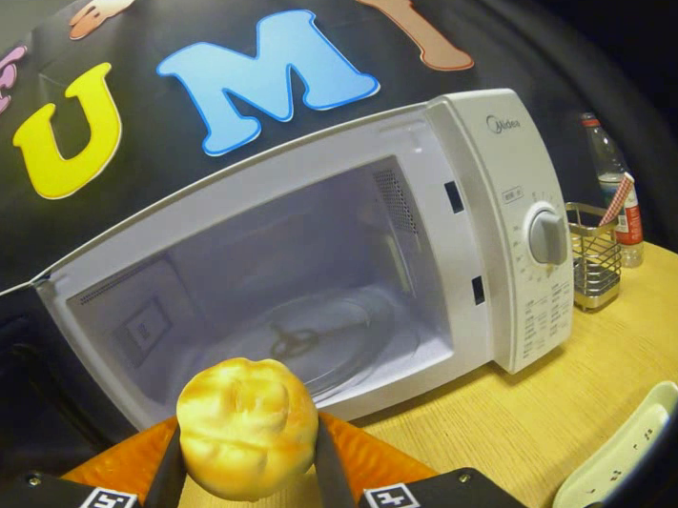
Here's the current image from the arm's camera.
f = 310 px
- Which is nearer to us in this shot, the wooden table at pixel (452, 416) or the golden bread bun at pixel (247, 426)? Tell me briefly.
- The golden bread bun is nearer.
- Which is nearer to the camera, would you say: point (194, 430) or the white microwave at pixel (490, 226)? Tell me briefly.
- Point (194, 430) is closer.
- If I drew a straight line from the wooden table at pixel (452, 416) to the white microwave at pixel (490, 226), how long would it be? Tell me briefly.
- Straight line: 16.1 cm.
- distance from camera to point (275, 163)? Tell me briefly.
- It's about 16.9 cm away.
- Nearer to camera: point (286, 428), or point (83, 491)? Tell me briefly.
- The closer one is point (83, 491).
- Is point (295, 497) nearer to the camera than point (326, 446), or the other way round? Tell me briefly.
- Point (326, 446), it seems.
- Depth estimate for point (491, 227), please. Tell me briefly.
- About 19.1 cm.
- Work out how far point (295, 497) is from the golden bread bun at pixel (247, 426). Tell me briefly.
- About 13.4 cm.
